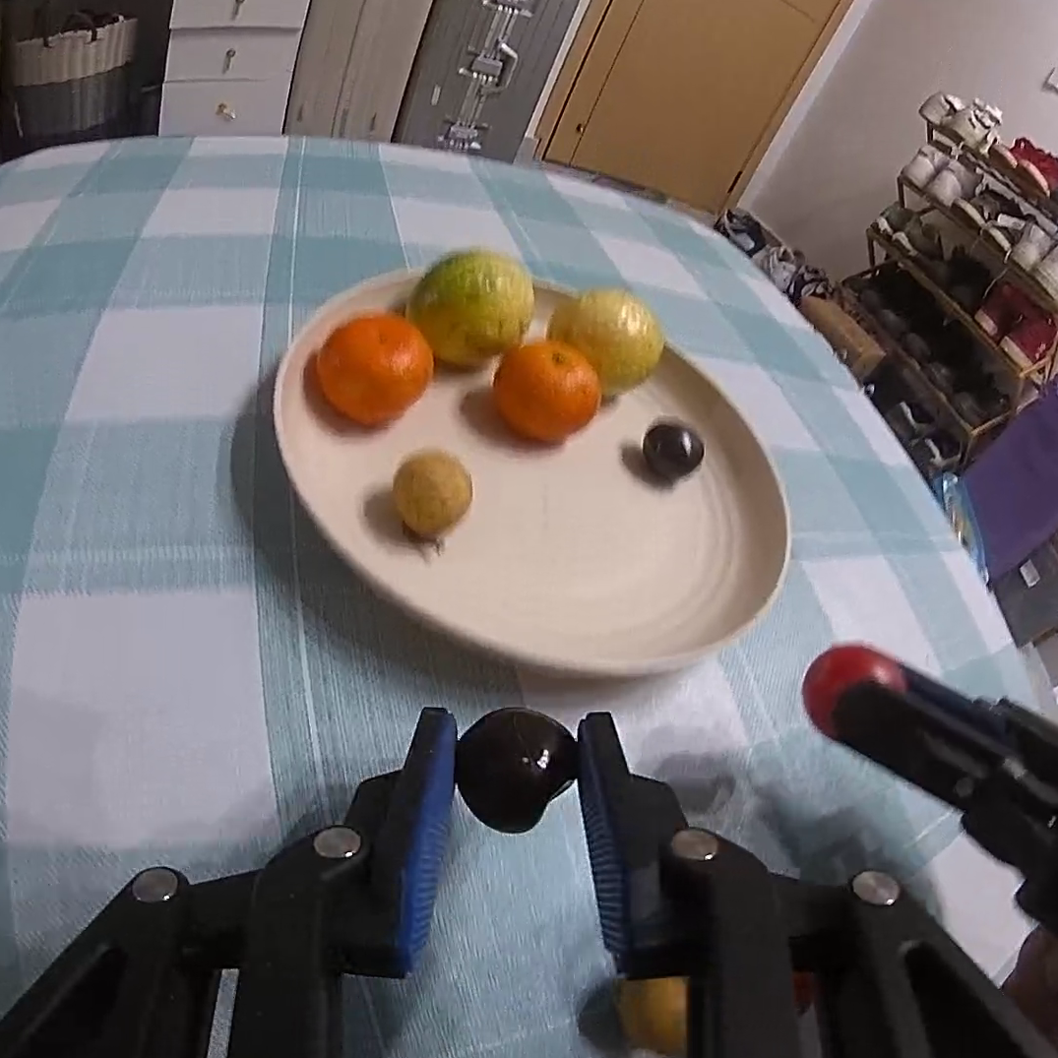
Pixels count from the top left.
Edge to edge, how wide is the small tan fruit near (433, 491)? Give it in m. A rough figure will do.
Probably around 0.03 m.
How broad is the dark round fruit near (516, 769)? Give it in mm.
It's about 24 mm across.
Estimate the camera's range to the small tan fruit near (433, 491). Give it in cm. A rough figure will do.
It's about 19 cm away.
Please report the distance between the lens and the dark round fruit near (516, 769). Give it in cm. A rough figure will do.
The camera is 12 cm from the dark round fruit near (516, 769).
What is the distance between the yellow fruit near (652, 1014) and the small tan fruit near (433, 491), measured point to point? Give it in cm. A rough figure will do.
~17 cm
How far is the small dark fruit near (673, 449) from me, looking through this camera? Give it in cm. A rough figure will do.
Roughly 26 cm from the viewpoint.
